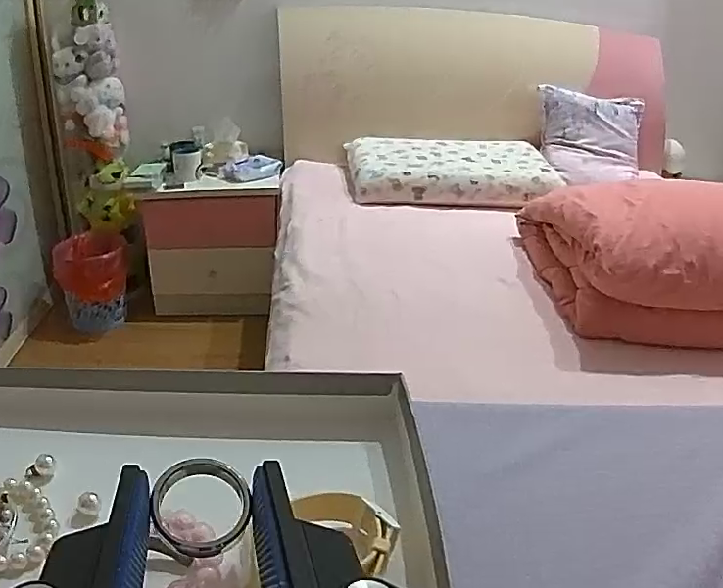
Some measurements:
**Is the gap between the camera and the white tray at (165,381) smaller than 0.2 metres?**
no

**Hey, which is nearer the camera, pixel (83,500) or the bedside cabinet at (209,244)?**
pixel (83,500)

**Give the depth of the pink bed at (400,283) relative to the camera. (in m)**
1.29 metres

**The pink bed at (400,283) from the white tray at (165,381), distance in m?**
0.96 metres

**Checking: how far is pixel (445,362) from the bedside cabinet at (209,244) in m?**
1.11 metres

**Tell me how far into the scene pixel (445,362) sits, measured from the camera. (in m)**
1.03 metres

**Could you tell me how far apart the lavender cloth at (645,577) and pixel (83,500) really are in m?**
0.30 metres

